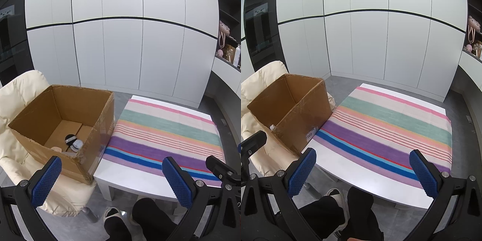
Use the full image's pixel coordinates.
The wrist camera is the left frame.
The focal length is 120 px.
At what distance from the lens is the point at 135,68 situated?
1.38 metres

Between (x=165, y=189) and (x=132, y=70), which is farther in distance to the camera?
(x=132, y=70)

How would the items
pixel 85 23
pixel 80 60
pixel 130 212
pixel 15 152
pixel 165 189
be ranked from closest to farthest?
pixel 165 189
pixel 15 152
pixel 130 212
pixel 85 23
pixel 80 60

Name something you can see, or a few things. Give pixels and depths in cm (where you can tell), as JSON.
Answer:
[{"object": "open brown cardboard box", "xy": [65, 131], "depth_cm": 53.4}, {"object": "cream padded chair", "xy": [0, 116]}]

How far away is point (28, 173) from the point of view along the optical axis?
1.090ft

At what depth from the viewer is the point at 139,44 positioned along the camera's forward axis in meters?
1.17

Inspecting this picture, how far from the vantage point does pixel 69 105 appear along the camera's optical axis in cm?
50.9

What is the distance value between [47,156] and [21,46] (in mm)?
1014

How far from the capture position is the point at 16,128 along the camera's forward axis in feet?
0.98

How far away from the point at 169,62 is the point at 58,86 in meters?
1.26

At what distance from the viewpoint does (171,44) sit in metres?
1.06

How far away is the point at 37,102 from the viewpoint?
0.39m

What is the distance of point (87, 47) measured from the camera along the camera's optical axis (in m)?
1.32

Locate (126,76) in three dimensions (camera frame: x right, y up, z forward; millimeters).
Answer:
(85, 569, 1487)

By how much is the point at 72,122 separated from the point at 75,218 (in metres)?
0.63

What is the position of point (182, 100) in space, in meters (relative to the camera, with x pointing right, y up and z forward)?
(0.854, 0.269, 1.479)

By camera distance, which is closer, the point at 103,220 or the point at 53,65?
the point at 103,220

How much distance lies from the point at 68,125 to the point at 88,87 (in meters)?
1.32
